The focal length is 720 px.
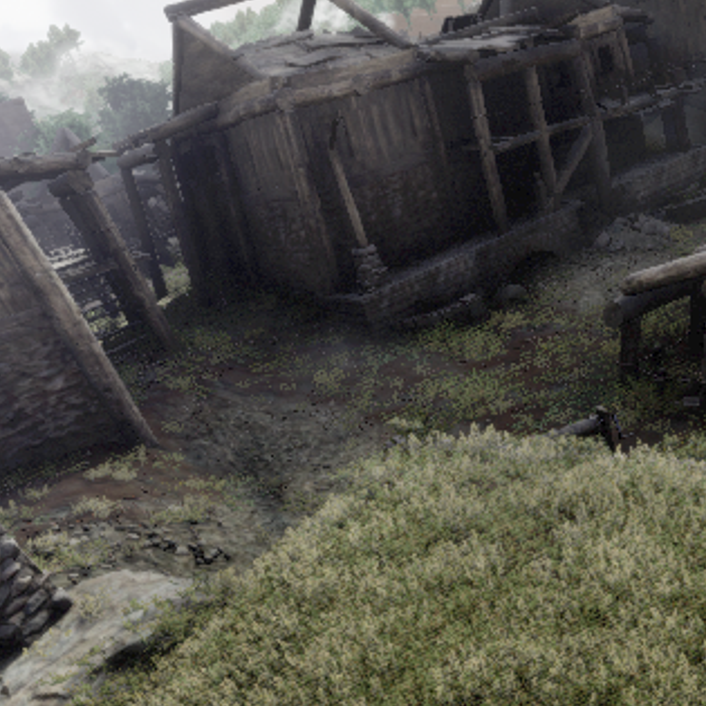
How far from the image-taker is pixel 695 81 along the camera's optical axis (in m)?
26.9

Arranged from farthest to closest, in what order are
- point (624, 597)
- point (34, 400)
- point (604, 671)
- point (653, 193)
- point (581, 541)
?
point (653, 193), point (34, 400), point (581, 541), point (624, 597), point (604, 671)

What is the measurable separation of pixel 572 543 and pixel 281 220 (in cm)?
1944

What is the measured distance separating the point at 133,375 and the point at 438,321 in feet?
25.7

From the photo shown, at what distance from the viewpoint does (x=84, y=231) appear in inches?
910

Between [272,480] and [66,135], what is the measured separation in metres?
34.9

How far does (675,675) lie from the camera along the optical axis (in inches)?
146

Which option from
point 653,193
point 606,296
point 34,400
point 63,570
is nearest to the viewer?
point 63,570

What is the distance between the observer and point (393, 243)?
23.1 m

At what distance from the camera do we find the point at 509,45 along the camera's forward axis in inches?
814

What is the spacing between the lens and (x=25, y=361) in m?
13.8

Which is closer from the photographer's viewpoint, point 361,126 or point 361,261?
point 361,261

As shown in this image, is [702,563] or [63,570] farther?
[63,570]

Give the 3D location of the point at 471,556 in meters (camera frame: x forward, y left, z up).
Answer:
(5.26, -0.92, -1.56)

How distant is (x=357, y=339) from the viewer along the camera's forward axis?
67.5 ft

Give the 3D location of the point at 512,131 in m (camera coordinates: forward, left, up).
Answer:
(24.96, -5.62, 7.56)

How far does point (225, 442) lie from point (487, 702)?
40.7ft

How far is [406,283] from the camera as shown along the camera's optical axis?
2052cm

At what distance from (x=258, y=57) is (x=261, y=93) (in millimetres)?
1214

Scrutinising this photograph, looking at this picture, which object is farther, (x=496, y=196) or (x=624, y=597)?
(x=496, y=196)

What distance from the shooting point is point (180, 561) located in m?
10.3

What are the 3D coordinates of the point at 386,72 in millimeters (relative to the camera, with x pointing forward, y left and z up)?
(22452, -1191, 8287)

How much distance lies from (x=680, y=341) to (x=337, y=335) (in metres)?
9.56
